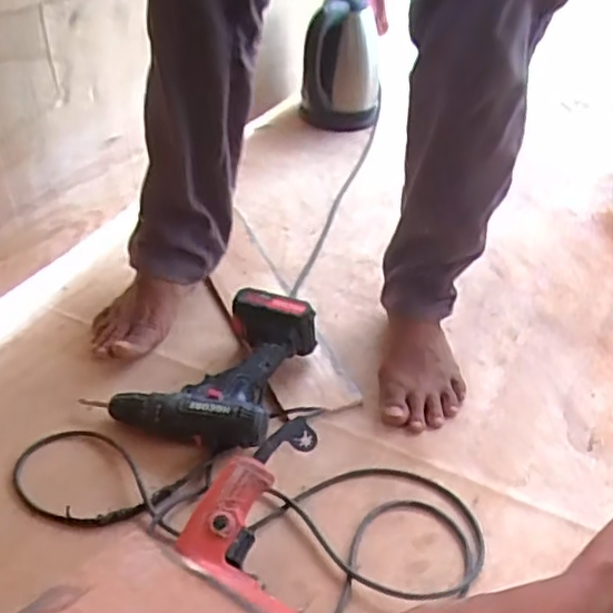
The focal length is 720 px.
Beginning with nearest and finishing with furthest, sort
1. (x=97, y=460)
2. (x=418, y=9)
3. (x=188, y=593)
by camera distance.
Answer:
(x=188, y=593)
(x=418, y=9)
(x=97, y=460)

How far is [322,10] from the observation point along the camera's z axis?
1.249 metres

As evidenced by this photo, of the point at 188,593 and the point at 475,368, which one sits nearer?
the point at 188,593

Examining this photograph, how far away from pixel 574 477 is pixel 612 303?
1.107ft

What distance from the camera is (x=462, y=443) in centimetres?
84.5

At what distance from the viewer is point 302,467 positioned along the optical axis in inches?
31.23

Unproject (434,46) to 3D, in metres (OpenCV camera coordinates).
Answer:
(0.115, -0.232, 0.656)

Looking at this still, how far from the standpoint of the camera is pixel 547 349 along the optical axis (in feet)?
3.223

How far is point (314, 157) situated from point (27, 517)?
2.597 feet

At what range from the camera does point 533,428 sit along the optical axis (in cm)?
86.5

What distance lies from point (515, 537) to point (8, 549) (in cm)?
51.5

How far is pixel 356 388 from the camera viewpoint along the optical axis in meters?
0.903

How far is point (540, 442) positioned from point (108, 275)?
64.2 cm

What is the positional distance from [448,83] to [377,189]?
0.553 meters

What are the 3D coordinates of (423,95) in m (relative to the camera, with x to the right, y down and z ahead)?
(0.112, -0.202, 0.700)

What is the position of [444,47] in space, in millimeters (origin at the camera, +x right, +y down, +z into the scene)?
(122, -229, 650)

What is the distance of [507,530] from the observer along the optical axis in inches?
29.94

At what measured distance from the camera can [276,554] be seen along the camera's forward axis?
2.328 ft

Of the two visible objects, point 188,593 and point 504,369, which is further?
point 504,369

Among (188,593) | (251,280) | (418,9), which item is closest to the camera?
(188,593)

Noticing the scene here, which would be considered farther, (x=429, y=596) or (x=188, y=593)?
(x=429, y=596)

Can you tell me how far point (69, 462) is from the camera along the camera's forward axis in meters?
0.790

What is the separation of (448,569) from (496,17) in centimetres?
51.1
